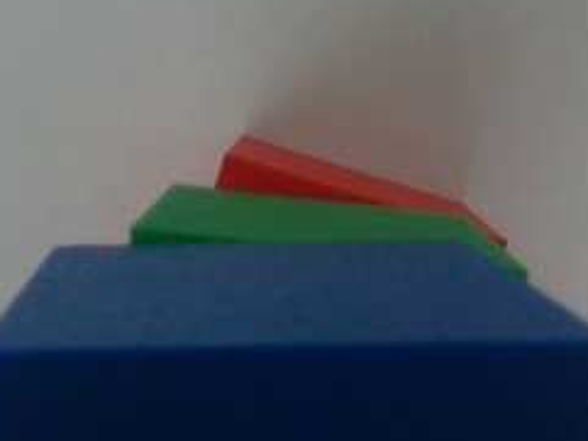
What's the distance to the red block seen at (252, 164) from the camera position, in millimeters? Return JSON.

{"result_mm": 219}

